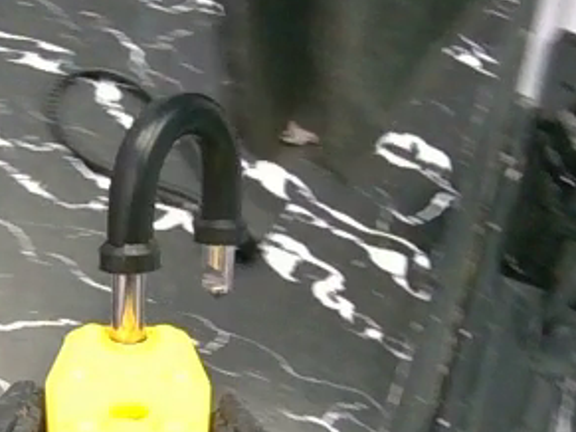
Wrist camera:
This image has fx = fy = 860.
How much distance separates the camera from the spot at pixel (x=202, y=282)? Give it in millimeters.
about 423 mm
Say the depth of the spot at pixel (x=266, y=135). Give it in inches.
about 6.7 in
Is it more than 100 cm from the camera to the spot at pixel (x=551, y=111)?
no
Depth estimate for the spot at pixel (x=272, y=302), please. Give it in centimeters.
about 43.3 cm
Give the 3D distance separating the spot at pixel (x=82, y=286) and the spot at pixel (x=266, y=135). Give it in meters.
about 0.251 m
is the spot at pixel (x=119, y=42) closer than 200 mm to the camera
no
